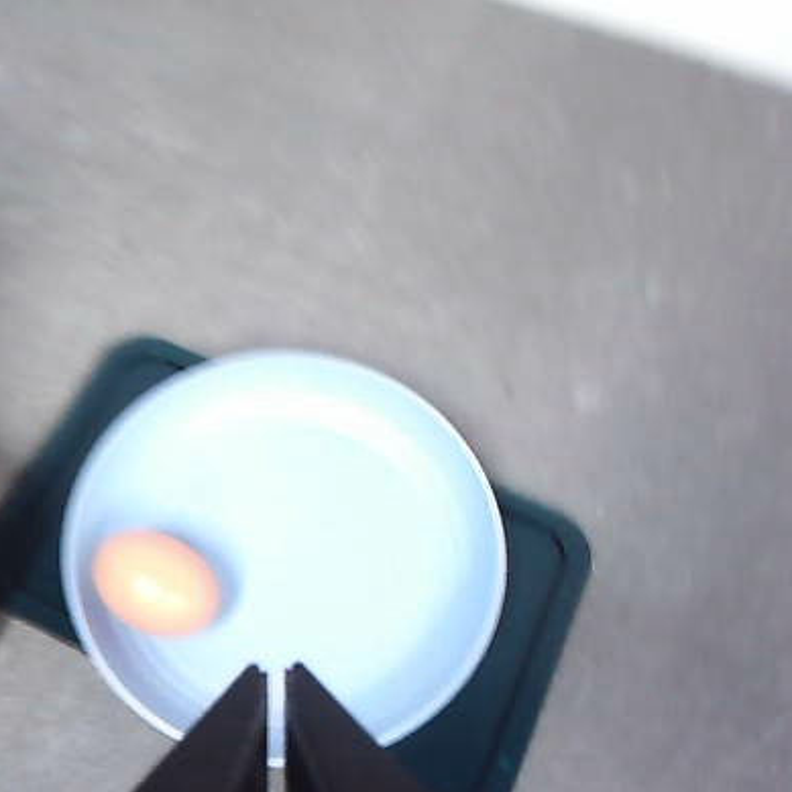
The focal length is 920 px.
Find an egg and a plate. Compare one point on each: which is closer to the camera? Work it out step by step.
Egg: at (153, 579), depth: about 39.5 cm
Plate: at (338, 507), depth: about 44.9 cm
Compare the depths: 39.5 < 44.9
Answer: egg
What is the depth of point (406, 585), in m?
0.433
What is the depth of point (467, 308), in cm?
52.0
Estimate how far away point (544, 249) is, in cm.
54.0
